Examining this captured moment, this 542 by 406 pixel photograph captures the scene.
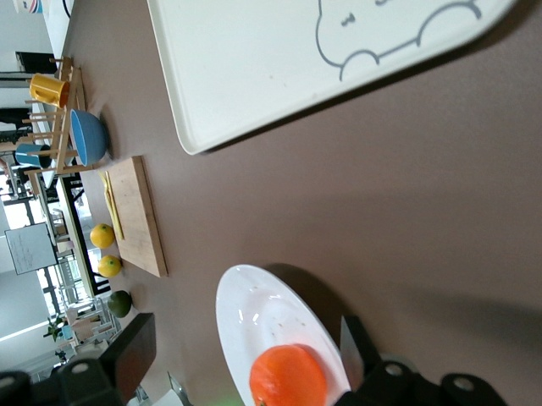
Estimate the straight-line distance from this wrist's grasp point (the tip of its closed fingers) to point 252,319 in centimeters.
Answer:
22.4

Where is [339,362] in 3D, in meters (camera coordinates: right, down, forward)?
(0.050, 0.121, 0.249)

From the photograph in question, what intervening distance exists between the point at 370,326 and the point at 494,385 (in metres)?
0.085

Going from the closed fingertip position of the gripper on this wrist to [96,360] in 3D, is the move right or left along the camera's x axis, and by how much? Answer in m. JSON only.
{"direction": "left", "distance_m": 0.049}

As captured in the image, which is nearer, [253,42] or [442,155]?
[442,155]

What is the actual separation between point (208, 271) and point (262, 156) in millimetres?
232

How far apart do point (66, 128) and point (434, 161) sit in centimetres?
100.0

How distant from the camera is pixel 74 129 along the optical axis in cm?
80.1

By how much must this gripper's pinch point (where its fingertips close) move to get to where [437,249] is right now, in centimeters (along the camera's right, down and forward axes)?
(11.1, -3.2, 3.5)

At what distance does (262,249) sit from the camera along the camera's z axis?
352 millimetres

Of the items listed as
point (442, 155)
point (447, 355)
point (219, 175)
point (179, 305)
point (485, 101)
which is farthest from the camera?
point (179, 305)

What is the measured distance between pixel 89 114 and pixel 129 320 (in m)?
0.699

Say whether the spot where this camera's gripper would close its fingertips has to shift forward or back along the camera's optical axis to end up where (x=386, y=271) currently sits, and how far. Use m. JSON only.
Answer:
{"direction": "forward", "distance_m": 0.068}

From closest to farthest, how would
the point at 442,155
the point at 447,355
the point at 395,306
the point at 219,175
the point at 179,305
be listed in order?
the point at 442,155
the point at 447,355
the point at 395,306
the point at 219,175
the point at 179,305

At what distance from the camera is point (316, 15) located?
22.8 centimetres

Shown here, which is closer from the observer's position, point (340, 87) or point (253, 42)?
point (340, 87)

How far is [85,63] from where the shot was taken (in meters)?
0.801

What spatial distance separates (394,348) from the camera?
0.242 meters

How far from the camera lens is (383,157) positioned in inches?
8.44

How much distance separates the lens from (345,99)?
22.8 cm

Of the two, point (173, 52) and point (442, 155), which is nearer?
point (442, 155)

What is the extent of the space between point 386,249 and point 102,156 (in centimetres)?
77.2

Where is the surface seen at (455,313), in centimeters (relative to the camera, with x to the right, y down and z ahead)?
(11.1, 6.7, 19.9)

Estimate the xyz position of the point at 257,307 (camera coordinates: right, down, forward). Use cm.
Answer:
(-1.7, 11.4, 36.3)

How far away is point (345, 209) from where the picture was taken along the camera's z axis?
9.82 inches

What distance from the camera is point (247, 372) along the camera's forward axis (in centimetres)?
39.1

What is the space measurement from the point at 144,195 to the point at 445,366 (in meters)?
0.551
